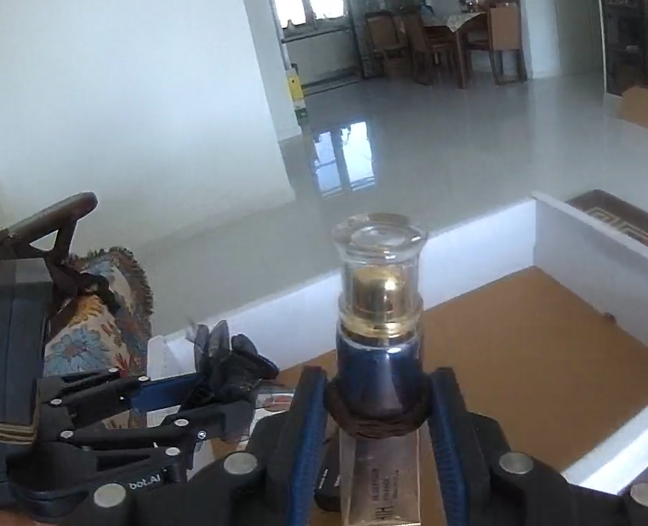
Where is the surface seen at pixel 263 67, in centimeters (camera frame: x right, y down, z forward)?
(-47.6, -144.2, 299.9)

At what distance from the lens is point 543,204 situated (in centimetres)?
46.0

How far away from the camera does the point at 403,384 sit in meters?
0.11

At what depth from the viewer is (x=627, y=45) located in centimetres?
232.4

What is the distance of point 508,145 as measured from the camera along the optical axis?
7.754ft

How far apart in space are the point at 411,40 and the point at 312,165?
7.826 ft

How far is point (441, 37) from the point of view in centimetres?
374.3

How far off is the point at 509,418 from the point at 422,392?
28.9cm

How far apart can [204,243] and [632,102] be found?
108.29 inches

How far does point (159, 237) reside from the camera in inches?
78.99

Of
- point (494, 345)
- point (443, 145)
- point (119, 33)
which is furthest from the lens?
point (443, 145)

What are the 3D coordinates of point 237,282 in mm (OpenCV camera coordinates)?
(-352, 80, 1760)

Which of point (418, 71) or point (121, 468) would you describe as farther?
point (418, 71)

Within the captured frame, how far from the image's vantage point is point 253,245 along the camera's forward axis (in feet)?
6.57

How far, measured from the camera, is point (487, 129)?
2.68m

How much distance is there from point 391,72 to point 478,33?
1.34 meters

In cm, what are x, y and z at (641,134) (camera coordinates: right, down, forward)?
(192.5, -81.2, 208.9)

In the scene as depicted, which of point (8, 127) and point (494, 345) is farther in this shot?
point (8, 127)

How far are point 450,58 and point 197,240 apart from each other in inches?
126.87

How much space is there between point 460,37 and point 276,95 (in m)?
1.85

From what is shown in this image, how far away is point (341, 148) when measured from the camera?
2.96 m

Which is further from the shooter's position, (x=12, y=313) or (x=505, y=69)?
(x=505, y=69)

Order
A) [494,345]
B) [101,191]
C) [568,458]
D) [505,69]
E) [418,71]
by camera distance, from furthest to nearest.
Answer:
[418,71] → [505,69] → [101,191] → [494,345] → [568,458]
